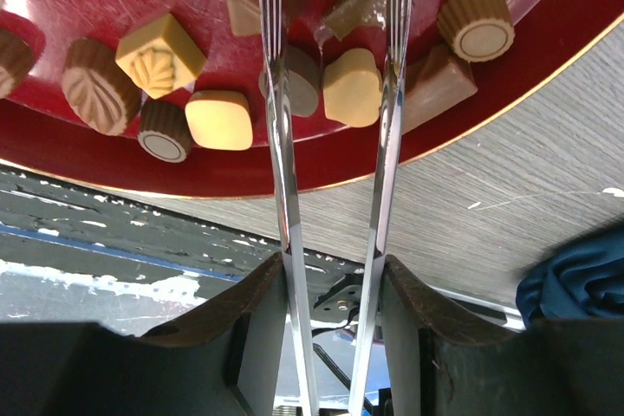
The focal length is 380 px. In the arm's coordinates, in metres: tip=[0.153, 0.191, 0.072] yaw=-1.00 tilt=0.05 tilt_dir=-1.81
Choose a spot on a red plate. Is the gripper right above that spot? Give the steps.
Red plate: pixel (34, 136)
Going straight down, the gripper lands at: (330, 188)
Gap right in the picture: about -0.125 m
Gap up in the picture: about 0.024 m
Picture right, in the arm's axes = (cos(yaw), sin(yaw)) = (cos(-1.00), sin(-1.00)) = (0.540, -0.841)
Picture up, in the arm's axes = (-sin(yaw), cos(yaw)) = (0.841, 0.540)
Move = gap right * picture right + gap up * picture up = -0.125 * (0.540, -0.841) + 0.024 * (0.841, 0.540) = (-0.047, 0.118) m
Goal = tip + move = (0.153, 0.191) + (-0.047, 0.118) = (0.106, 0.309) m
Length of the move = sqrt((-0.047)^2 + 0.118^2) = 0.127 m
Lined up (within 0.02 m)? 0.127 >= 0.02, so no
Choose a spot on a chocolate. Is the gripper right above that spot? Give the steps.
Chocolate: pixel (100, 90)
Going straight down, the gripper lands at: (330, 188)
Gap right in the picture: about -0.083 m
Gap up in the picture: about 0.049 m
Picture right, in the arm's axes = (cos(yaw), sin(yaw)) = (cos(-1.00), sin(-1.00)) = (0.540, -0.841)
Picture up, in the arm's axes = (-sin(yaw), cos(yaw)) = (0.841, 0.540)
Move = gap right * picture right + gap up * picture up = -0.083 * (0.540, -0.841) + 0.049 * (0.841, 0.540) = (-0.004, 0.096) m
Goal = tip + move = (0.153, 0.191) + (-0.004, 0.096) = (0.149, 0.287) m
Length of the move = sqrt((-0.004)^2 + 0.096^2) = 0.096 m
Lined up (within 0.02 m)? 0.096 >= 0.02, so no
